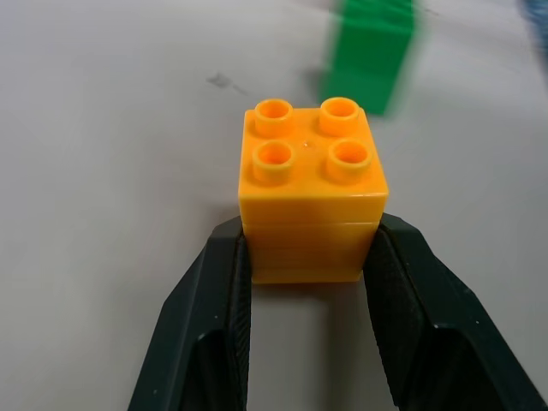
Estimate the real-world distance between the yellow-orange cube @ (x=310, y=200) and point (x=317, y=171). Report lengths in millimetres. 8 millimetres.
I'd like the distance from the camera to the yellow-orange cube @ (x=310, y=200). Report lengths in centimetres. 7.4 centimetres.
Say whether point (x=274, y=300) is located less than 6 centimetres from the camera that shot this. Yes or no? No.
